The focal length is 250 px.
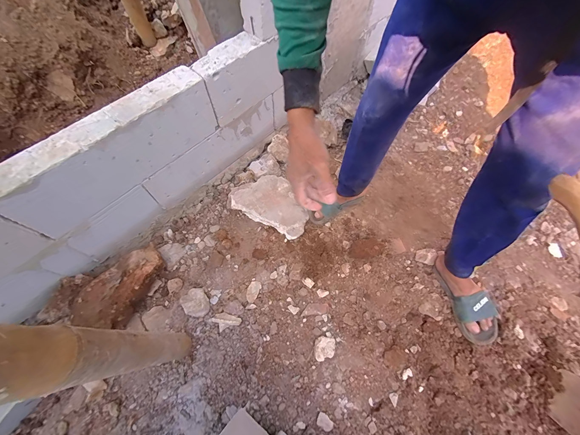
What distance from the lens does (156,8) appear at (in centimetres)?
117.5

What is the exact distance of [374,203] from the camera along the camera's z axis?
3.438 feet

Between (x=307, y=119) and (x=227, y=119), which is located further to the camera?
(x=227, y=119)

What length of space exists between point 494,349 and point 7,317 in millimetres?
1437

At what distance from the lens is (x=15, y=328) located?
0.23 m

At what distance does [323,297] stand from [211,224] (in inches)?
20.88

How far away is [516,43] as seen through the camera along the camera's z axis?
409 millimetres

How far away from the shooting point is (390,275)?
87.8cm

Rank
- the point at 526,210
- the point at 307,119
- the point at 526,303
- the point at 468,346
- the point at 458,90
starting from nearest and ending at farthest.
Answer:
the point at 307,119 < the point at 526,210 < the point at 468,346 < the point at 526,303 < the point at 458,90

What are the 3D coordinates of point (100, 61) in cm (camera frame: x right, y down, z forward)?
(-77.3, -63.6, 101.3)

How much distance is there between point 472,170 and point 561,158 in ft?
2.95

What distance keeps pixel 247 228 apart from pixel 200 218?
0.20m

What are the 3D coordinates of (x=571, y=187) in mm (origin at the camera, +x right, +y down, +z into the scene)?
(417, -45, 368)

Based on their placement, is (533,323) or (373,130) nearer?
(373,130)

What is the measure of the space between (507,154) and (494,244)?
270 millimetres

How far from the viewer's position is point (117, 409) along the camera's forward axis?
2.271 feet

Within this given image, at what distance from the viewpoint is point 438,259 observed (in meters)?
0.89

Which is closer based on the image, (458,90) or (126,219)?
(126,219)

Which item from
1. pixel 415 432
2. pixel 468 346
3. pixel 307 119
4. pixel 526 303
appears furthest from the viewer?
pixel 526 303

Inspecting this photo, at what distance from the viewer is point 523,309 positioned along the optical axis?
2.682ft

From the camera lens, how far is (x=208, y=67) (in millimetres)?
755

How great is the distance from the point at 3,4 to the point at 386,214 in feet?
5.24

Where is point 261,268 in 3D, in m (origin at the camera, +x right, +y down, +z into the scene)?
(-0.107, 0.191, 0.926)
